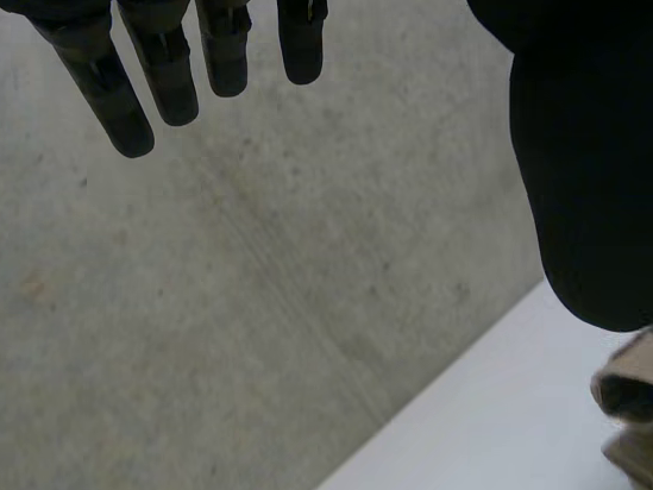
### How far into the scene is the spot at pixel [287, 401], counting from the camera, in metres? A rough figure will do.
0.60

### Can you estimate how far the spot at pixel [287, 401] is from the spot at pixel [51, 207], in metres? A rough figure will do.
0.38

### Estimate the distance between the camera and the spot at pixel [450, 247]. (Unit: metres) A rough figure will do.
0.71

